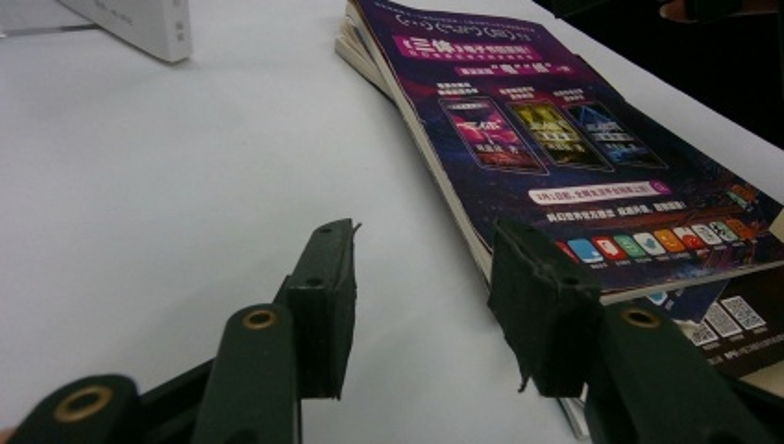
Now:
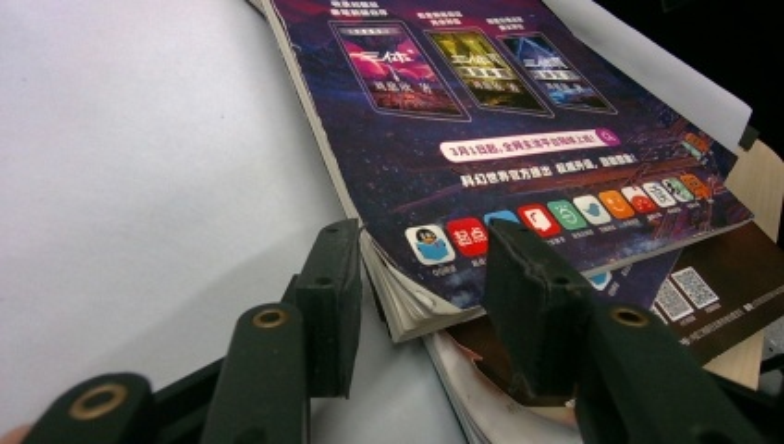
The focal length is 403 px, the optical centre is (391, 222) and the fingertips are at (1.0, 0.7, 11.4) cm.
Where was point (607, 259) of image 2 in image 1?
[665, 279]
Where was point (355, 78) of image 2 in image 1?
[463, 142]
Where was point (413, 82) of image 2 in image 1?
[503, 144]
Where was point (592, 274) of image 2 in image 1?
[651, 292]
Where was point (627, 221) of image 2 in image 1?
[679, 253]
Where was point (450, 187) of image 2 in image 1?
[540, 222]
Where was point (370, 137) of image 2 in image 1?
[479, 186]
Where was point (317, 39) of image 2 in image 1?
[433, 114]
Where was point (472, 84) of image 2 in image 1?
[547, 145]
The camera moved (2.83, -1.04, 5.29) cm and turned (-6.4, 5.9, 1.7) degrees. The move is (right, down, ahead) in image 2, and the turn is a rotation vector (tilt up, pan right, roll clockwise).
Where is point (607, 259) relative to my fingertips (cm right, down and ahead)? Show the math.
Match in image 1: (665, 279)
Lens distortion: small
With the camera's turn undone = (665, 279) rotated by (6.4, -5.9, -1.7) degrees = (607, 225)
Parallax in y = 225 - 259 = -34 px
Pixels from centre = 225 - 222 = 3 px
Depth = (focal length · move down - pixels from centre · move ahead) / parallax = (403 · (-1.04) - 3 · 5.29) / (-34) = (-419.12 - 15.87) / (-34) = -434.99 / (-34) = 12.8 cm
Right of the camera = (x - centre x) · depth / focal length = (607 - 391) · 12.8 / 403 = 6.9 cm
Down from the camera = (y - centre y) · depth / focal length = (259 - 222) · 12.8 / 403 = 1.2 cm
Offset = (right, down, depth) - fingertips = (6.9, 1.2, 12.8) - (1.0, 0.7, 11.4) = (5.9, 0.5, 1.4) cm
Would the fingertips close on that exact spot? no
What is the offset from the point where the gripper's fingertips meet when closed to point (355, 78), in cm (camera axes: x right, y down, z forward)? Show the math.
Match in image 1: (463, 142)
Lens distortion: small
With the camera's turn undone = (463, 142) rotated by (6.4, -5.9, -1.7) degrees = (419, 94)
Parallax in x = 419 - 355 = 64 px
Pixels from centre = 419 - 391 = 28 px
Depth = (focal length · move right - pixels from centre · move ahead) / parallax = (403 · 2.83 - 28 · 5.29) / 64 = (1140.49 - 148.12) / 64 = 992.37 / 64 = 15.5 cm
Right of the camera = (x - centre x) · depth / focal length = (355 - 391) · 15.5 / 403 = -1.4 cm
Down from the camera = (y - centre y) · depth / focal length = (78 - 222) · 15.5 / 403 = -5.5 cm
Offset = (right, down, depth) - fingertips = (-1.4, -5.5, 15.5) - (1.0, 0.7, 11.4) = (-2.4, -6.2, 4.1) cm
Would the fingertips close on that exact spot? no
